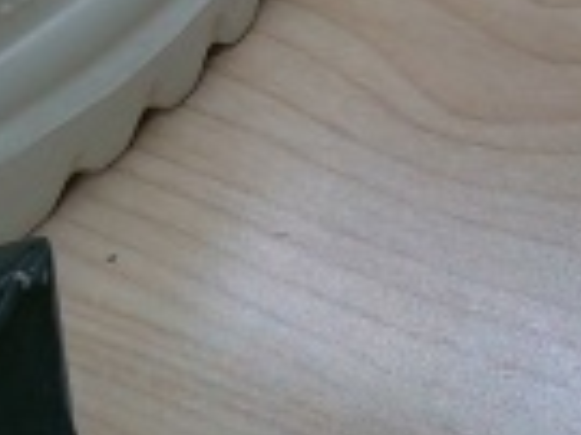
Operator: Let me know whether the spot at (83, 152) is farther from the camera than 8 in. Reply YES or NO.
Robot: NO
Operator: Estimate the camera's range to the spot at (191, 415). Roughly is fine.
Robot: 5 in
Operator: How far off is the spot at (165, 15) from whoever took this picture? Roughly is fine.
Robot: 6 in
